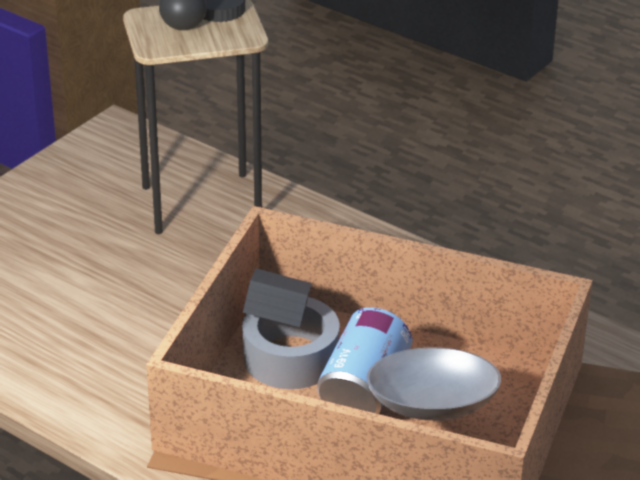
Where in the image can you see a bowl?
[433,382]

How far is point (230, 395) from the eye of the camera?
1.831m

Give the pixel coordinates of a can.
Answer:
(359, 355)

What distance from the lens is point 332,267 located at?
2.071 meters

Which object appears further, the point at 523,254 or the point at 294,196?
the point at 523,254

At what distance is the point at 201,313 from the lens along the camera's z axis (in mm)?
1946

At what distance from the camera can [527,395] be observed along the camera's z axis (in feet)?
6.530

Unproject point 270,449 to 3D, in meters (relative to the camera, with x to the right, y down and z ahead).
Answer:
(-0.051, 0.217, 1.856)

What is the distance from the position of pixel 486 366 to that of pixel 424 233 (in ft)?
4.718

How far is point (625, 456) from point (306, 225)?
0.443 meters

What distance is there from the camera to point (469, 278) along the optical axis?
2.011 meters

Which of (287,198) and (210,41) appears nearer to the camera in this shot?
(210,41)

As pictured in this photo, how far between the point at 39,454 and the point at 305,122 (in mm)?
1064

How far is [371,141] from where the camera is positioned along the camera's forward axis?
3.592 meters

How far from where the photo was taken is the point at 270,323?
2.046m

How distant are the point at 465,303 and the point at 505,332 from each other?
57 millimetres

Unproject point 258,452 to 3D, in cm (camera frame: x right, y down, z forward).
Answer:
(-6.4, 22.1, 186.4)

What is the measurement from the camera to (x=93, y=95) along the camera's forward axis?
11.250ft

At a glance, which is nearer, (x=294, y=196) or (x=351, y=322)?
(x=351, y=322)
